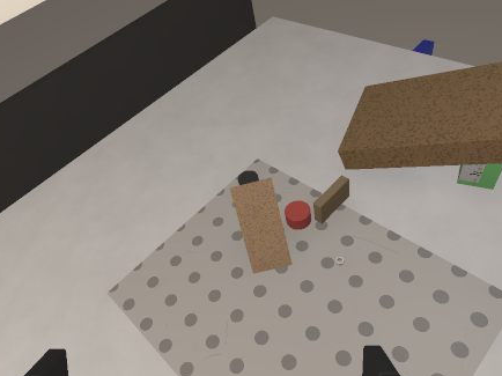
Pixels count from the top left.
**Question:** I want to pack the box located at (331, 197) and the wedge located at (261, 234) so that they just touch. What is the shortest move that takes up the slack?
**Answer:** 46 mm

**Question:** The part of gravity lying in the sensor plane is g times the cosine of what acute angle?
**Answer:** 47 deg

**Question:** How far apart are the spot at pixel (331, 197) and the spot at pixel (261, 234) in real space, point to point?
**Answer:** 105 mm

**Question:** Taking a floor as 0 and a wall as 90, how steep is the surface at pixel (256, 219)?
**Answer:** 57 deg

